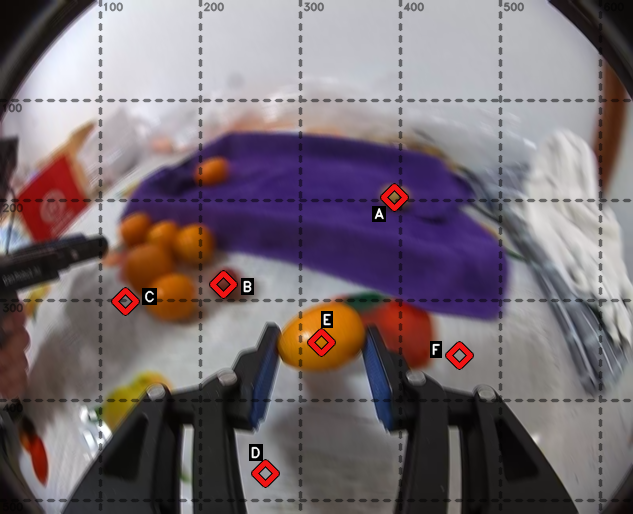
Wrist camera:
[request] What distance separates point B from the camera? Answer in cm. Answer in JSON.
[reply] {"result_cm": 15.0}
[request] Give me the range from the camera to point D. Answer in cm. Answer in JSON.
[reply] {"result_cm": 8.8}
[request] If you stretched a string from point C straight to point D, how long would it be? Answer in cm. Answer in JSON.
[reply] {"result_cm": 17.0}
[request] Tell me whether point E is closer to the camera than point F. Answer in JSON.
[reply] {"result": true}
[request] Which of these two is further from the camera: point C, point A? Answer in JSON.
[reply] {"result": "point A"}
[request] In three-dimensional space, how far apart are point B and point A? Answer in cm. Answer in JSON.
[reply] {"result_cm": 17.3}
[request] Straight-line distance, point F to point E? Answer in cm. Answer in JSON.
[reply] {"result_cm": 10.1}
